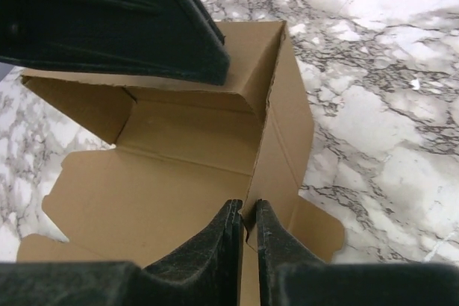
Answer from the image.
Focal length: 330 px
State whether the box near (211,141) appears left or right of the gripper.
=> Left
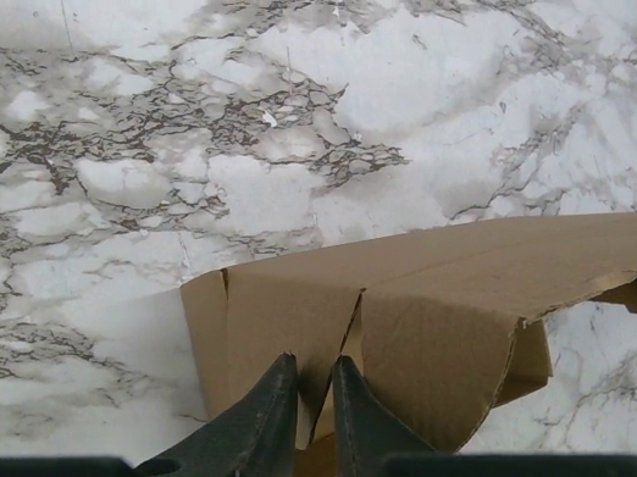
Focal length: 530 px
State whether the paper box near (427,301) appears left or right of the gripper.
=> Right
